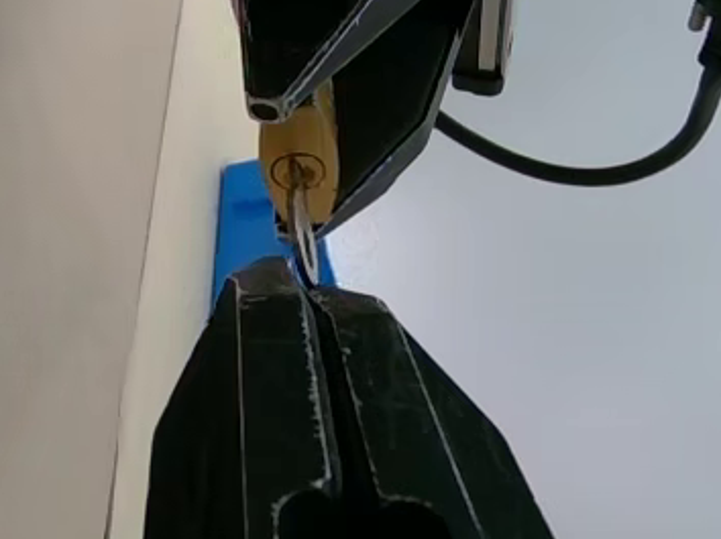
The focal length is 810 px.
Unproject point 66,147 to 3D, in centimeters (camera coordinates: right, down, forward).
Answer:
(-11.8, -4.9, 30.8)

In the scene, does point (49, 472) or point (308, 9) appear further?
point (49, 472)

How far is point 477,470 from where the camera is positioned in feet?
0.217

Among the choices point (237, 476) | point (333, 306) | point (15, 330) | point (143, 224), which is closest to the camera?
point (237, 476)

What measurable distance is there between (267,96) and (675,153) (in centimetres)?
15.6

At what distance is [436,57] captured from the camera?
0.137m

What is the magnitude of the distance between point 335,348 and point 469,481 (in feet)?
0.059

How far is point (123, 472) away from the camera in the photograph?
336 mm

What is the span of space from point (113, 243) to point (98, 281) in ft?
0.083

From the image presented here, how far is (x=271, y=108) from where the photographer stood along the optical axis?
0.305ft

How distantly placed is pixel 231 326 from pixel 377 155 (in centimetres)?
6.1

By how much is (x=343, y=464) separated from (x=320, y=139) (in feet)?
0.171

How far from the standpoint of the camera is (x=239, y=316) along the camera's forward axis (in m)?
0.078

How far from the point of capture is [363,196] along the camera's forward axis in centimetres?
13.0

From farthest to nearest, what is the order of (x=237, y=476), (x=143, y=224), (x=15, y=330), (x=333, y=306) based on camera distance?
(x=143, y=224)
(x=15, y=330)
(x=333, y=306)
(x=237, y=476)

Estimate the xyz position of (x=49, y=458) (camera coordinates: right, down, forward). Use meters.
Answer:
(-0.109, 0.067, 0.272)

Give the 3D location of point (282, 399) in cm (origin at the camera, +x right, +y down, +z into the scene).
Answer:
(-0.6, 1.1, 6.6)

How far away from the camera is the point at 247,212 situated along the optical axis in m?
0.518

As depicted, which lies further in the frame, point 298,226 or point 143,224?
point 143,224

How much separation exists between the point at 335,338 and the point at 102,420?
0.270 meters

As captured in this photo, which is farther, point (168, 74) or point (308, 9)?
point (168, 74)

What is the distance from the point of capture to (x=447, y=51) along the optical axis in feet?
0.452

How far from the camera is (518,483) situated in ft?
0.223
